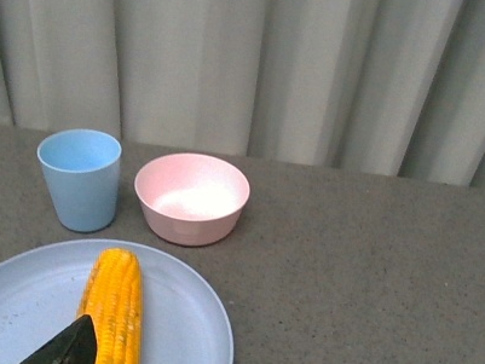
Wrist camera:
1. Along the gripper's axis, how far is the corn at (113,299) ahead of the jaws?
Approximately 21.0 cm
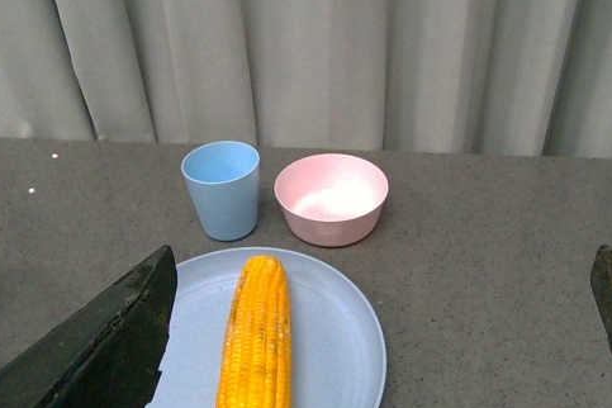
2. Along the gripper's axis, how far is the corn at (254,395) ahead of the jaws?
Approximately 12.4 cm
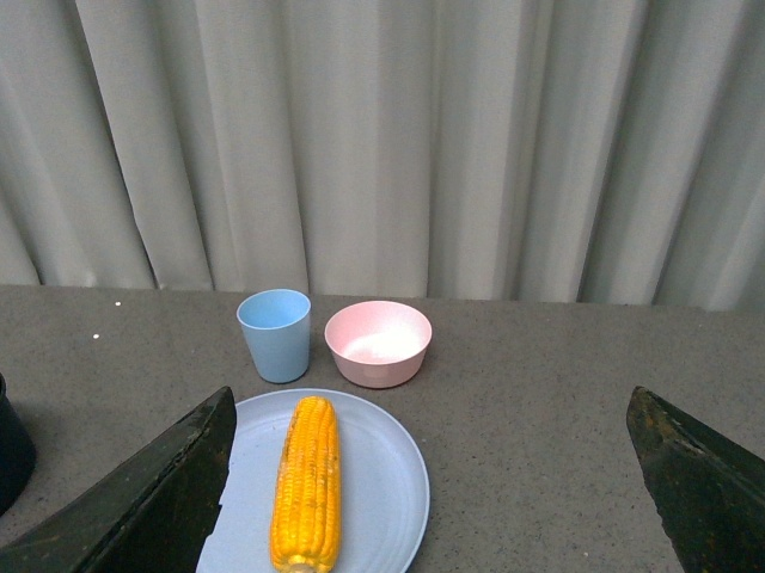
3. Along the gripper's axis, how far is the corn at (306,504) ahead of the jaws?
Approximately 14.3 cm
